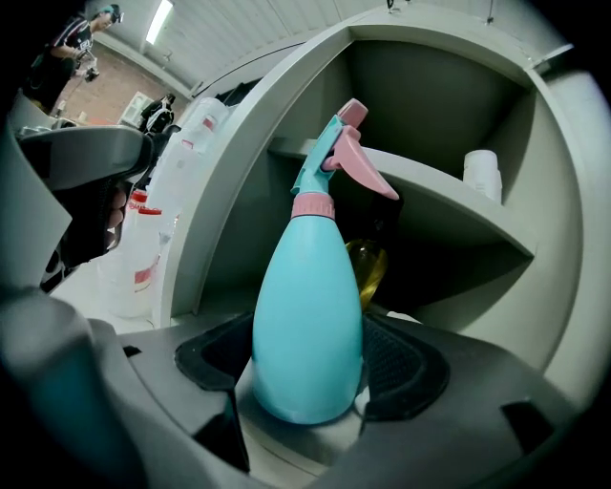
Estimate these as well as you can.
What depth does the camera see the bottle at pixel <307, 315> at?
Around 0.067 m.
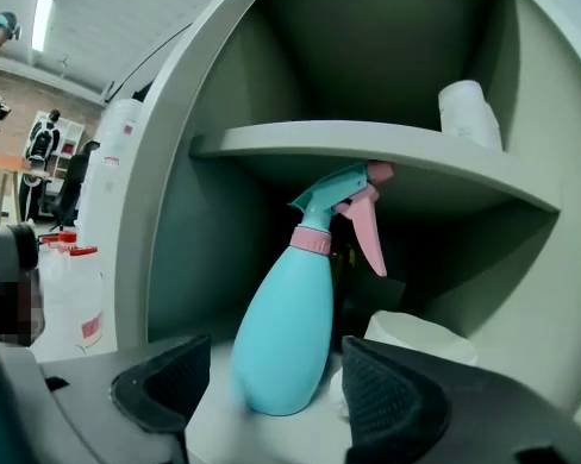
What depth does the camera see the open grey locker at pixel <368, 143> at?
Around 0.100 m.
